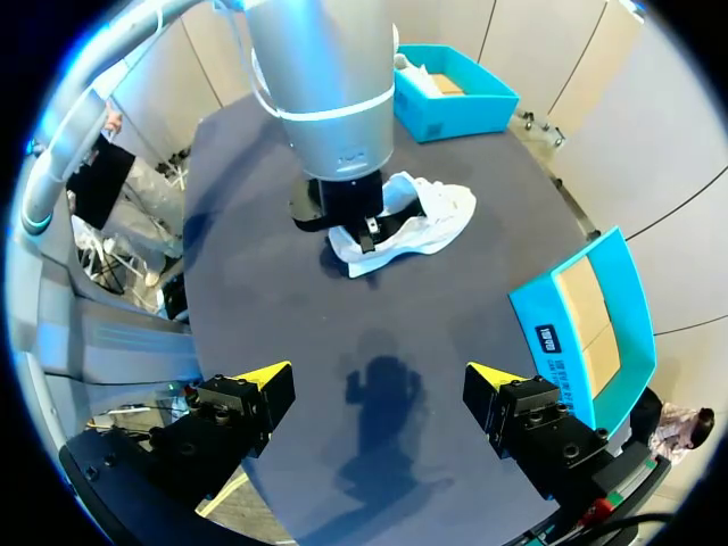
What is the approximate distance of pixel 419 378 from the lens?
0.39 meters

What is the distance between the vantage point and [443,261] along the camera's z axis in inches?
17.40

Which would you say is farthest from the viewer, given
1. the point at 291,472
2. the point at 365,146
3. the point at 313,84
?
the point at 291,472

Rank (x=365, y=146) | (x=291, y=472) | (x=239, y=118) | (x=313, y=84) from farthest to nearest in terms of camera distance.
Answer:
(x=239, y=118)
(x=291, y=472)
(x=365, y=146)
(x=313, y=84)

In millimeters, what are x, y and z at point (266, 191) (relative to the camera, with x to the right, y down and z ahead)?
(-262, -203, 483)

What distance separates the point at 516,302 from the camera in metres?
0.40

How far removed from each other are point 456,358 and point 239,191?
60.5 cm

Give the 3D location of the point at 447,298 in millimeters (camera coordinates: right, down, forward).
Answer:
(123, 34, 424)

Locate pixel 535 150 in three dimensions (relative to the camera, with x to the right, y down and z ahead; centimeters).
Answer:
(135.7, -113.1, 155.1)

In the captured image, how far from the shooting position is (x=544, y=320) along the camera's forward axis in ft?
1.09

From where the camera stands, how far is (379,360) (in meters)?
0.40

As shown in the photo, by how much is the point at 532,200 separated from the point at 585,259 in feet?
0.67

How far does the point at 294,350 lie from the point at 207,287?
0.818 feet

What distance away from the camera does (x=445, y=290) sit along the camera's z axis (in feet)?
1.40

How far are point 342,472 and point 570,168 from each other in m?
2.05

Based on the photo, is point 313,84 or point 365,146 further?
point 365,146

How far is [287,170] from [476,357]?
1.885 ft

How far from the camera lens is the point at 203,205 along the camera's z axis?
479 millimetres

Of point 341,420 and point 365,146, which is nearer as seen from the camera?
point 365,146

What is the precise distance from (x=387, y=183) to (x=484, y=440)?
0.49m

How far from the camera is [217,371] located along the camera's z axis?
37.9 cm

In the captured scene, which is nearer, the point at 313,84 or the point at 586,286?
the point at 313,84

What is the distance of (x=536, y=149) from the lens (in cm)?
155.6
